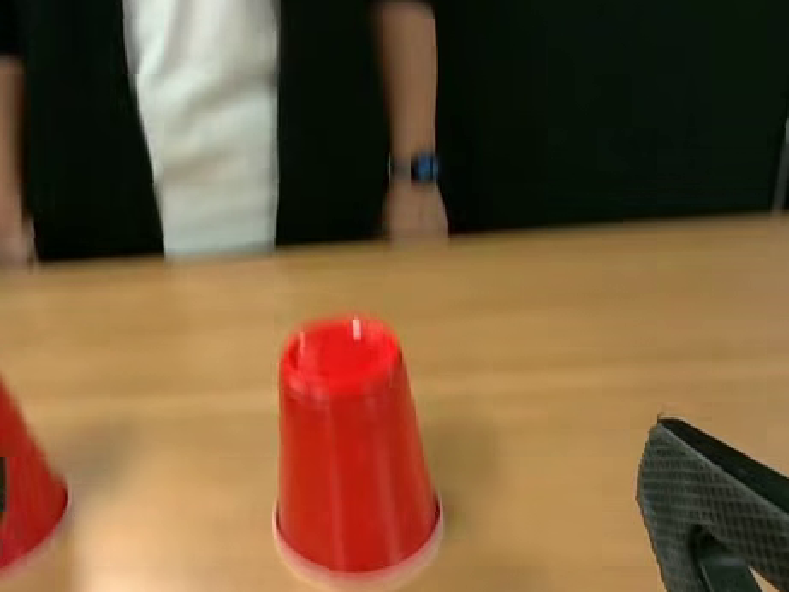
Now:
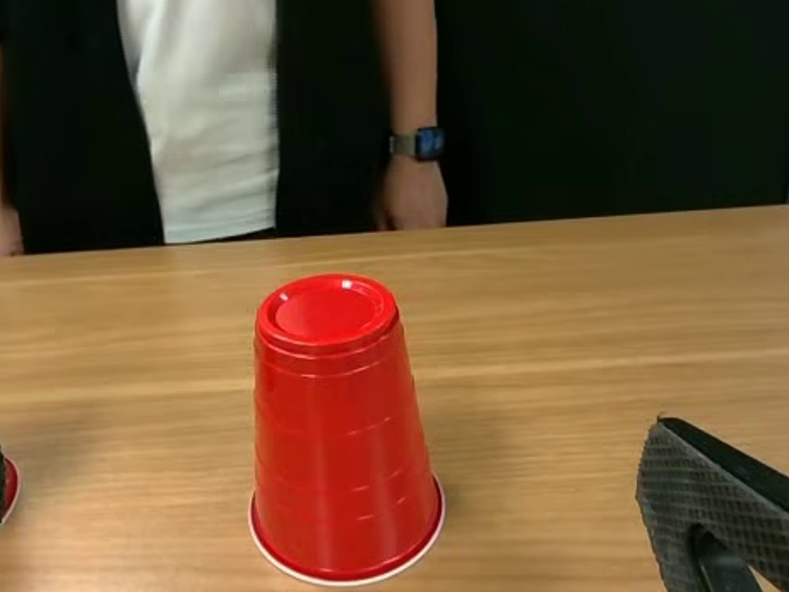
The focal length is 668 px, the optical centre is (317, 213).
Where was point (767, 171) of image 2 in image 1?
[755, 170]
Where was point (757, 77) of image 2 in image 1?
[745, 81]
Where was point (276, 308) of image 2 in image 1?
[295, 349]
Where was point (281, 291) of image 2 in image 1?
[298, 332]
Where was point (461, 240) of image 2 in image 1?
[458, 255]
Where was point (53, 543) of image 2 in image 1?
[103, 548]
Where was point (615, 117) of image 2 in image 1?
[608, 122]
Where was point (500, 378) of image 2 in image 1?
[494, 391]
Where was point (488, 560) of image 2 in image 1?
[481, 560]
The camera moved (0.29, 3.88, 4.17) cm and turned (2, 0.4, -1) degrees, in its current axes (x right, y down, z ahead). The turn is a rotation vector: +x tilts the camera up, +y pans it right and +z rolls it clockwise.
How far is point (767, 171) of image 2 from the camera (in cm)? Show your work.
In image 1: (755, 170)
Lens distortion: small
With the camera's turn undone = (755, 170) rotated by (-2, -0.4, 1) degrees = (748, 201)
Disparity in y = 201 - 171 = 30 px
Pixels from centre = 201 - 213 = -12 px
Depth = (focal length · move down - pixels from centre · move ahead) / disparity = (668 · 3.88 - (-12) · 4.17) / 30 = (2591.84 - (-50.04)) / 30 = 2641.88 / 30 = 88.1 cm
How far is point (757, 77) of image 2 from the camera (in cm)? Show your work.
In image 1: (745, 81)
Lens distortion: small
With the camera's turn undone = (745, 81) rotated by (-2, -0.4, 1) degrees = (738, 113)
Disparity in y = 113 - 77 = 36 px
Pixels from centre = 113 - 213 = -100 px
Depth = (focal length · move down - pixels from centre · move ahead) / disparity = (668 · 3.88 - (-100) · 4.17) / 36 = (2591.84 - (-417)) / 36 = 3008.84 / 36 = 83.6 cm
